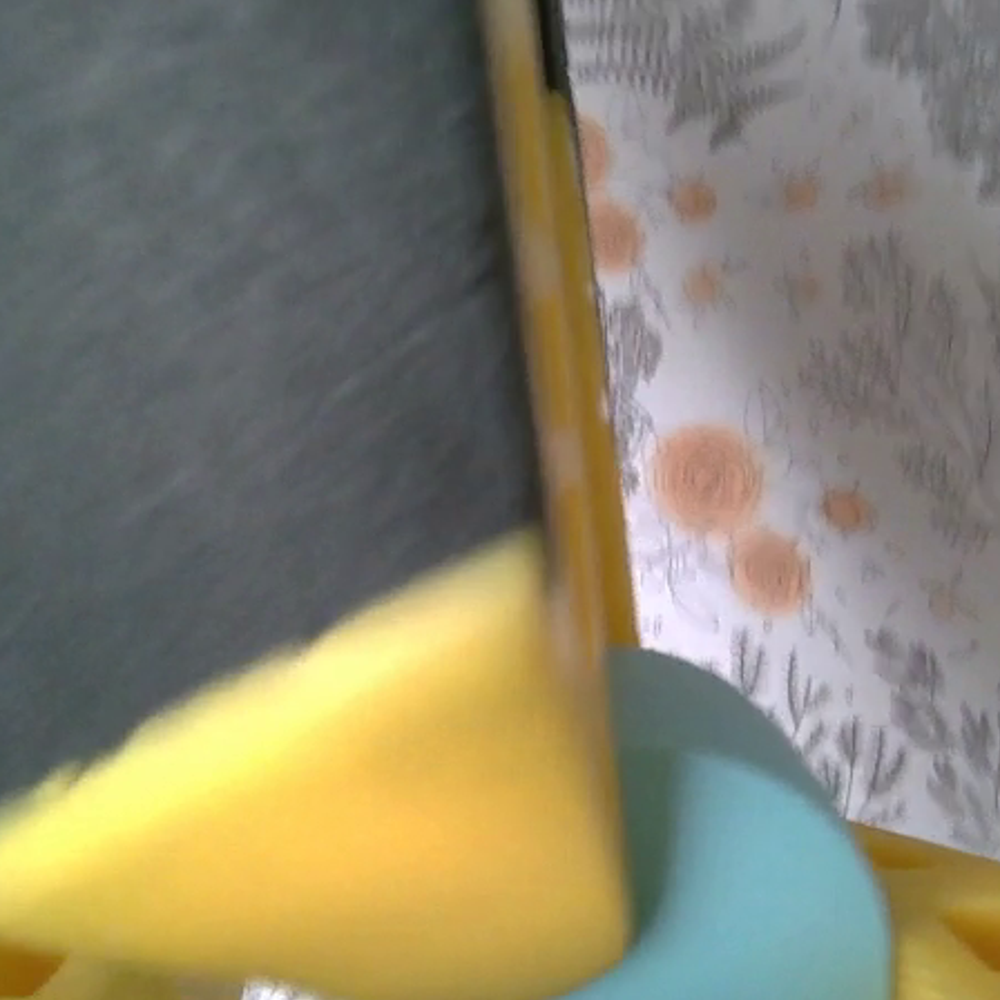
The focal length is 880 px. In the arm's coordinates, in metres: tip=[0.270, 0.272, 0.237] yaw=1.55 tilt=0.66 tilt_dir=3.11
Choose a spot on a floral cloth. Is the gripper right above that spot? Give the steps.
Floral cloth: pixel (902, 231)
Where the gripper would land: (515, 862)
Error right in the picture ≈ 0.166 m
Error up in the picture ≈ 0.207 m
Picture right, in the arm's axes = (cos(yaw), sin(yaw)) = (cos(1.55), sin(1.55)) = (0.021, 1.000)
Picture up, in the arm's axes = (-sin(yaw), cos(yaw)) = (-1.000, 0.021)
Move = error right × picture right + error up × picture up = 0.166 × (0.021, 1.000) + 0.207 × (-1.000, 0.021) = (-0.204, 0.170) m
New position = tip + move = (0.270, 0.272) + (-0.204, 0.170) = (0.066, 0.442) m
Distance to move = √((-0.204)² + 0.170²) = 0.266 m
Lined up (within 0.02 m)? 0.266 ≥ 0.02, so no
